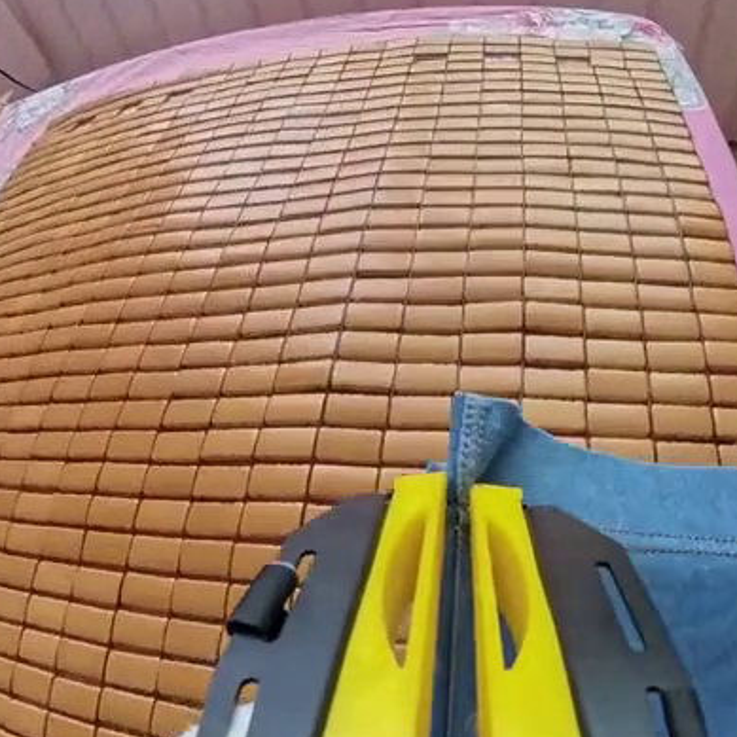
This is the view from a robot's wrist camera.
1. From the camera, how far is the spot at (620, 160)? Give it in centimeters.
The camera is 47.9 cm from the spot at (620, 160).
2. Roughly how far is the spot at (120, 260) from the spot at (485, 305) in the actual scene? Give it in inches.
I'd say 14.8 in.
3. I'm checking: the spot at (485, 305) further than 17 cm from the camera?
Yep
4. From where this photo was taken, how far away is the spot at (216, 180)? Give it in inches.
It's roughly 22.6 in from the lens.
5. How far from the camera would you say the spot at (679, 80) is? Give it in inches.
The camera is 21.9 in from the spot at (679, 80).
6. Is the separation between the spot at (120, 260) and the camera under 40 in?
Yep
